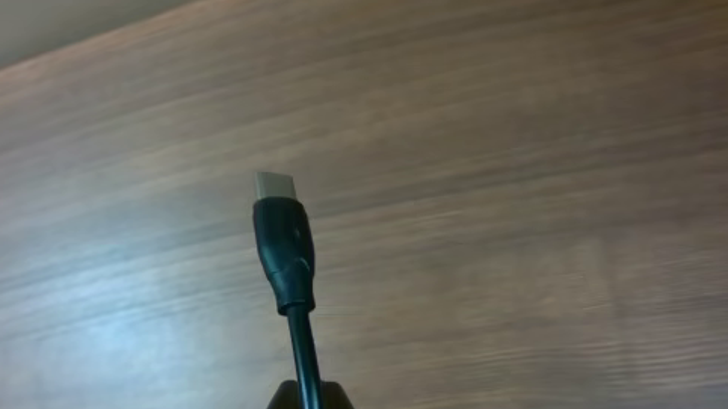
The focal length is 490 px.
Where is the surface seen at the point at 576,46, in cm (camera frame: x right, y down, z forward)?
(15.3, -11.5, 37.9)

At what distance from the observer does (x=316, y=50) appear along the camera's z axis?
1.354 ft

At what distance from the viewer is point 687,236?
0.334m

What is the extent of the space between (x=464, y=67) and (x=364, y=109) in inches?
3.21

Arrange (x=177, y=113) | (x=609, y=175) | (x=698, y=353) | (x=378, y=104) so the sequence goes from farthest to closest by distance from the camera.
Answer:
(x=177, y=113)
(x=378, y=104)
(x=609, y=175)
(x=698, y=353)

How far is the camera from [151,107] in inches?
16.74

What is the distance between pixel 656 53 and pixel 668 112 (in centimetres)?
4.5

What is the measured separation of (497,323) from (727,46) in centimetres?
24.5

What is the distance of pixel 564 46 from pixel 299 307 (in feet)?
1.172

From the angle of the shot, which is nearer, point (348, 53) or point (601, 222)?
point (601, 222)

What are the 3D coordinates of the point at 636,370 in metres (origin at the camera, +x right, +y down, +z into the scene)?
(0.168, 0.104, 0.317)

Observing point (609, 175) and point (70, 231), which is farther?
point (70, 231)

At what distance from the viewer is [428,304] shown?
13.60 inches

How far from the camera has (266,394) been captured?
1.132ft

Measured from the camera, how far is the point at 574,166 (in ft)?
1.168

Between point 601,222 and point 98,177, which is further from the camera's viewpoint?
point 98,177

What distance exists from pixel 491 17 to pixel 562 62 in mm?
64

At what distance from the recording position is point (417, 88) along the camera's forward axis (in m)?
0.390

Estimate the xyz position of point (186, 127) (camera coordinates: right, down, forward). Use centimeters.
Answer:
(-15.4, -6.7, 41.4)

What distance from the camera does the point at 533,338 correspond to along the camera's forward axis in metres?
0.330

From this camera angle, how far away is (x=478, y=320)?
1.110 feet

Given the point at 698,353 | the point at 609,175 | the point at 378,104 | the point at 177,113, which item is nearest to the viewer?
the point at 698,353

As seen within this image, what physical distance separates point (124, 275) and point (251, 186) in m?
0.131
